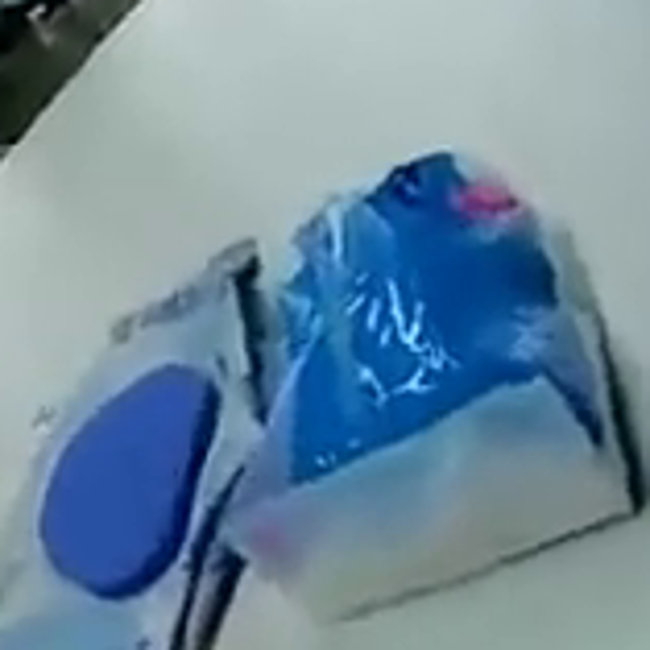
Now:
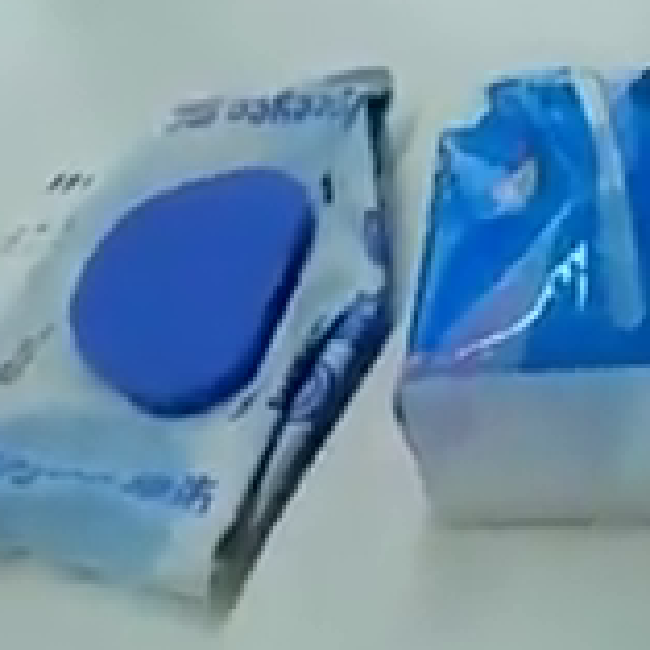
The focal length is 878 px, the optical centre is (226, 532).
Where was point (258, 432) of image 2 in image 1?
[178, 589]
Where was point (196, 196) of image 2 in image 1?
[121, 406]
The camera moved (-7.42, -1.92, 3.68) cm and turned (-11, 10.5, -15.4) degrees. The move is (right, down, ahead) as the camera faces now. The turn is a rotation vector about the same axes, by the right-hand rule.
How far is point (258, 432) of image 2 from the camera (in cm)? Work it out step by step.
In image 1: (178, 589)
Lens distortion: small
With the camera's turn undone = (178, 589) rotated by (11, -10.5, 15.4) degrees = (23, 383)
Shift in x = 23 - 258 = -235 px
Pixels from centre = 23 - 226 = -203 px
Depth = (focal length * move right - pixels from centre * move ahead) / shift = (878 * (-7.42) - (-203) * 3.68) / (-235) = (-6514.76 - (-747.04)) / (-235) = -5767.72 / (-235) = 24.5 cm
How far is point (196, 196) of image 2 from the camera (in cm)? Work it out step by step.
In image 1: (121, 406)
Lens distortion: too large to triangulate
Depth by eye ≈ 31.0 cm
